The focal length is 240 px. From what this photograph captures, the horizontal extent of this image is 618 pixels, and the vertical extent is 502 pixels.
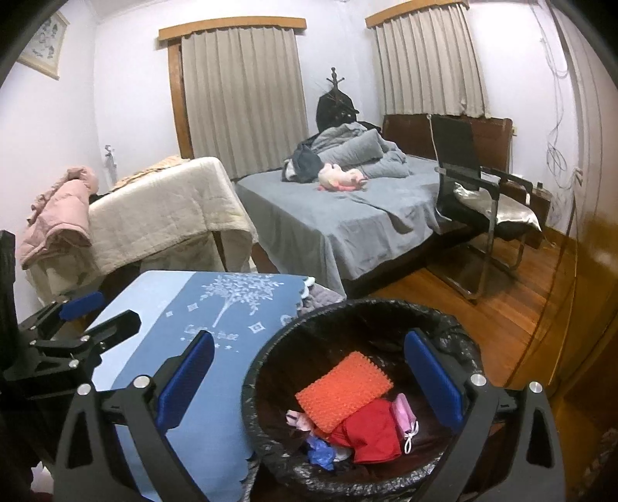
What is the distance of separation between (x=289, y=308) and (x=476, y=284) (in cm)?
119.0

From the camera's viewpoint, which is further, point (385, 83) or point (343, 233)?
point (385, 83)

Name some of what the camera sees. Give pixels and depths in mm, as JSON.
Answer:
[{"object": "bin", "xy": [367, 305], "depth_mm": 414}, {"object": "blue crumple", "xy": [321, 452], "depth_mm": 282}, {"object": "pink scrap", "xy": [404, 417], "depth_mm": 292}]

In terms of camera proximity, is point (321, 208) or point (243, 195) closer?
point (321, 208)

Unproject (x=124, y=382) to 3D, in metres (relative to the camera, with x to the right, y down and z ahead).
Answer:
(-0.354, 0.228, 0.307)

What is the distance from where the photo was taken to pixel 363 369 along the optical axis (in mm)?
371

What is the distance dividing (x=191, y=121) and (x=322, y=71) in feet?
6.06

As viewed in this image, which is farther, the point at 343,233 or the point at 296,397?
the point at 343,233

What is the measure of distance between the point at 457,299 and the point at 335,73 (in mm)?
3040

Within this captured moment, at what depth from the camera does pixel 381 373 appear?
1.169 feet

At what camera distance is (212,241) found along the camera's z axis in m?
2.05

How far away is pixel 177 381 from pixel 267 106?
3039 mm

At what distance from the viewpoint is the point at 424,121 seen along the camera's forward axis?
215.0 centimetres

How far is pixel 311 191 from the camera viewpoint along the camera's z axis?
1.35 meters

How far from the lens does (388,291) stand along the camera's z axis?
4.000 ft

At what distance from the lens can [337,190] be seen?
1.28 m

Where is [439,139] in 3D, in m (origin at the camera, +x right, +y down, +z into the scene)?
(0.702, -0.667, 1.007)

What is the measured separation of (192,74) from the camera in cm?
177.2
